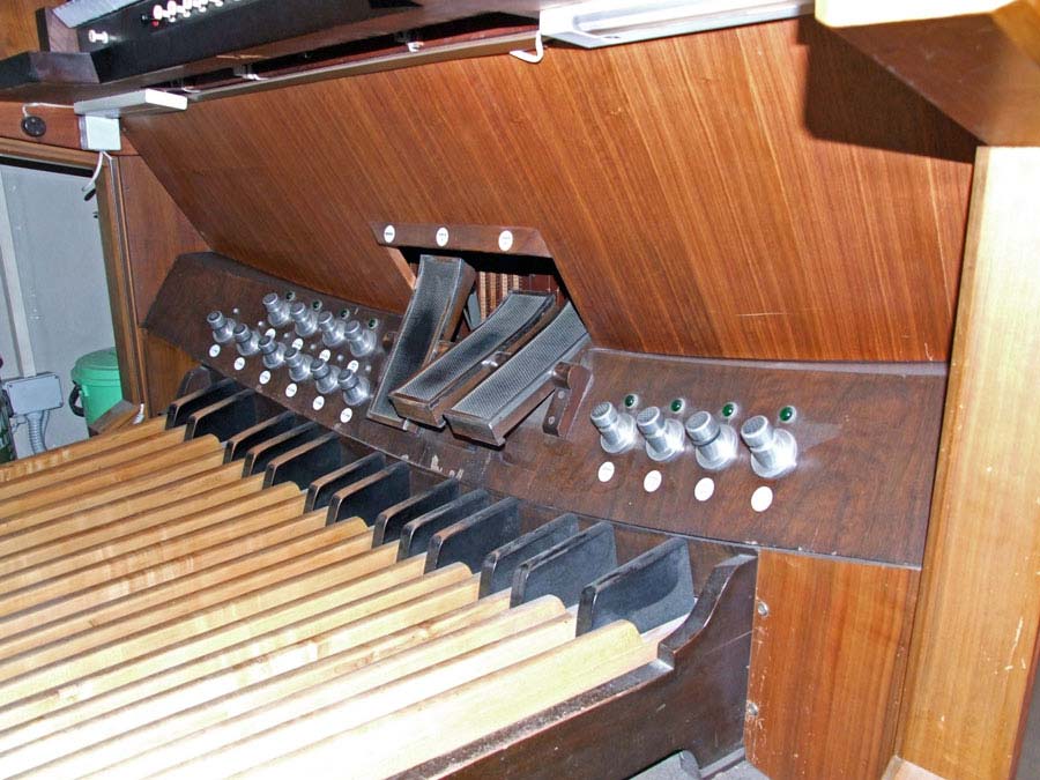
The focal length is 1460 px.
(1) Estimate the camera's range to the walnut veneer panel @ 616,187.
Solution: 2.30 m
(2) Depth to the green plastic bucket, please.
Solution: 4.21 m
